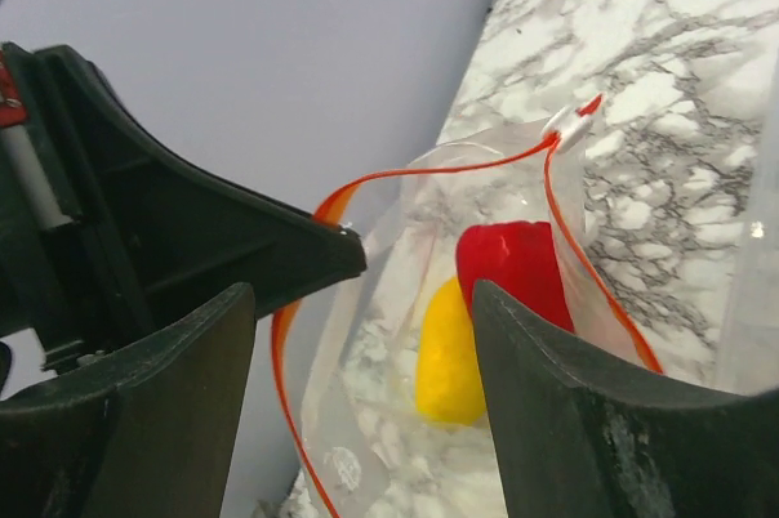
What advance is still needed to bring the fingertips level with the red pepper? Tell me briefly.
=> Still 11.2 cm.
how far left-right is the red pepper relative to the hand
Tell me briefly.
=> About 8.5 cm to the right, I think.
